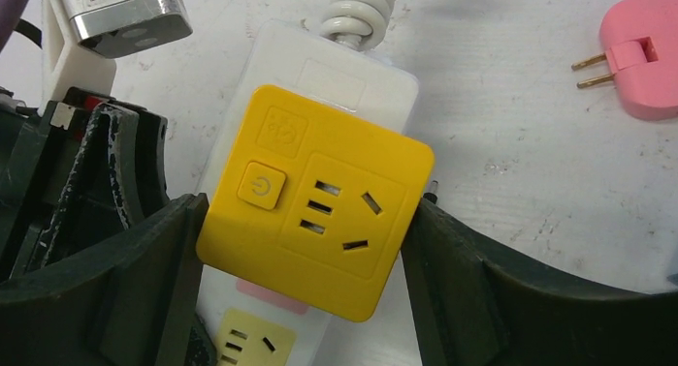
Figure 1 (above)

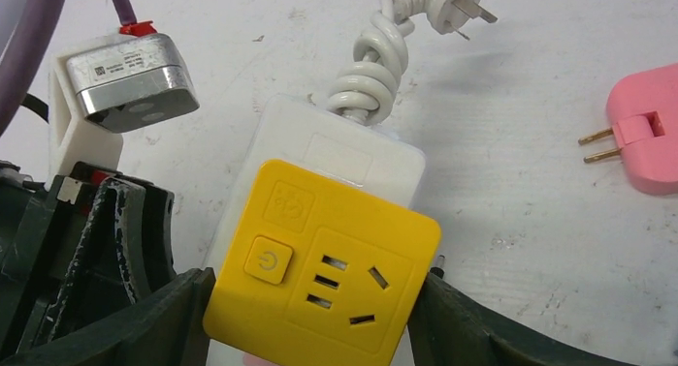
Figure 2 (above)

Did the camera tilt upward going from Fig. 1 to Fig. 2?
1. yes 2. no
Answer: 1
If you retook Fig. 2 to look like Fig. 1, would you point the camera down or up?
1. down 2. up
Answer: 1
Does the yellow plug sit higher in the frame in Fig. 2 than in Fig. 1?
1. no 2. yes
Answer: 1
